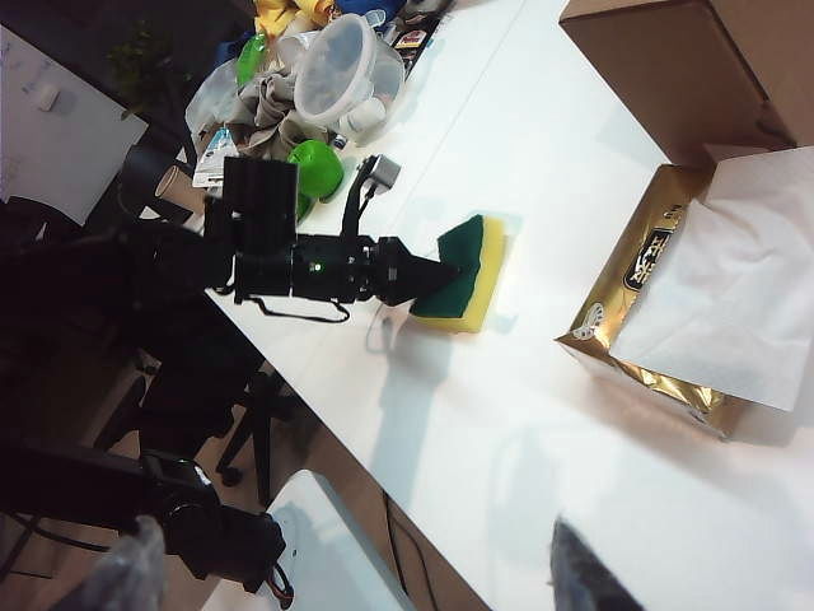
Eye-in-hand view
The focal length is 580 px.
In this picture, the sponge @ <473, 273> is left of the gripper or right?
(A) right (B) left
A

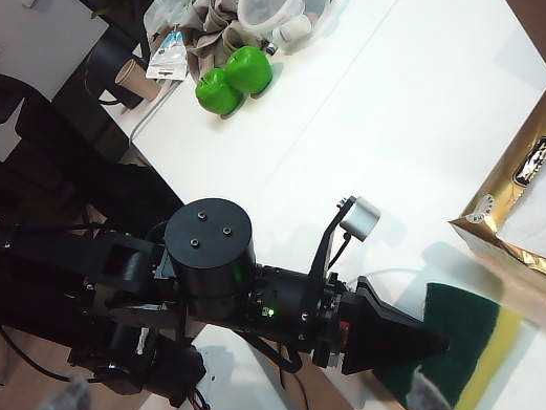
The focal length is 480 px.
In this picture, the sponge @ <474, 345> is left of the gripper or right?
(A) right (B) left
A

